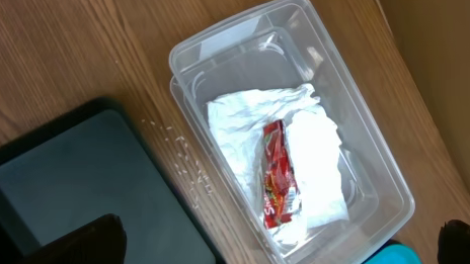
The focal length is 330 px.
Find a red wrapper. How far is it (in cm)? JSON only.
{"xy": [281, 188], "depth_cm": 41.3}
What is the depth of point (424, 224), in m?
0.546
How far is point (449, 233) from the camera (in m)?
0.091
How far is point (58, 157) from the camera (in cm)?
38.5
